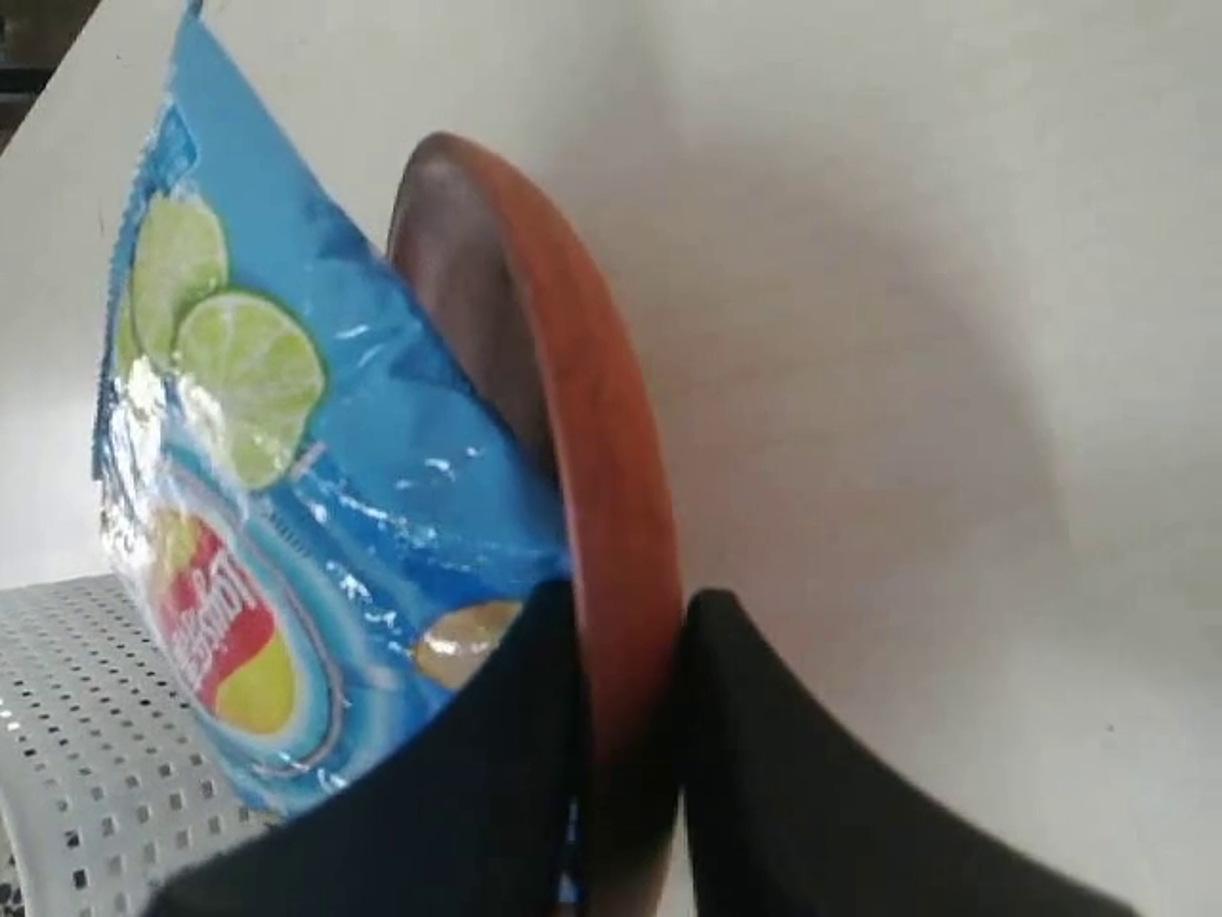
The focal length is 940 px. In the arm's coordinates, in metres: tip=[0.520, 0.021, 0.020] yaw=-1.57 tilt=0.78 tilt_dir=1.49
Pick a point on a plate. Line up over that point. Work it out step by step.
Plate: at (573, 438)
Spot straight below the gripper: (806, 580)
Offset right in the image ~ 0.003 m
Offset up in the image ~ 0.036 m
Image right, in the arm's axes = (cos(yaw), sin(yaw)) = (cos(-1.57), sin(-1.57)) = (0.001, -1.000)
Image up, in the arm's axes = (-sin(yaw), cos(yaw)) = (1.000, 0.001)
Move = offset right * image right + offset up * image up = 0.003 * (0.001, -1.000) + 0.036 * (1.000, 0.001) = (0.036, -0.003) m
New position = tip + move = (0.520, 0.021) + (0.036, -0.003) = (0.556, 0.018) m
Distance to move = sqrt(0.036**2 + (-0.003)**2) = 0.036 m
Lined up before the move (within 0.02 m)? 0.036 >= 0.02, so no
